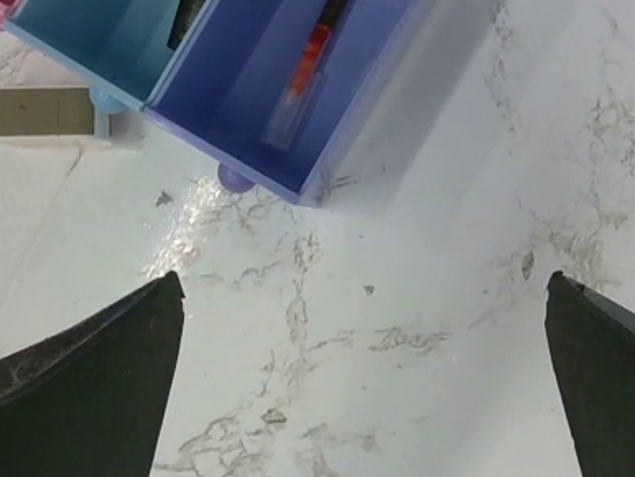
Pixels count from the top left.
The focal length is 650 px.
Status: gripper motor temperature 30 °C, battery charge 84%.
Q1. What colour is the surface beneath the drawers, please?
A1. The surface is white with greyish-brown, marble-like veining.

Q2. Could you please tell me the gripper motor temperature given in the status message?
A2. The gripper motor temperature is 30 °C.

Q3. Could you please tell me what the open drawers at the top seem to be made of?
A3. They seem to be made of plastic.

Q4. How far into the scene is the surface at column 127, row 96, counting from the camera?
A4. roughly 27.1 cm

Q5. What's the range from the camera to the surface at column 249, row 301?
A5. roughly 34.1 cm

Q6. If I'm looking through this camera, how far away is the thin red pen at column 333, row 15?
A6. roughly 32.0 cm

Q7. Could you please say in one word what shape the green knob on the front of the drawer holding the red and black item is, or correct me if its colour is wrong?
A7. Purple

